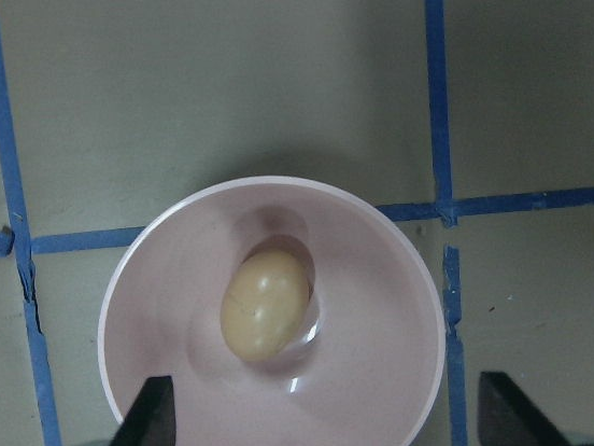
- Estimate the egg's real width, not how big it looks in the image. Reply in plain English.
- Close to 4 centimeters.
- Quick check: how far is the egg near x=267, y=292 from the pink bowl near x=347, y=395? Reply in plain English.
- They're about 6 centimeters apart.
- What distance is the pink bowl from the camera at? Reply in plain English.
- The pink bowl sits about 25 centimeters away.
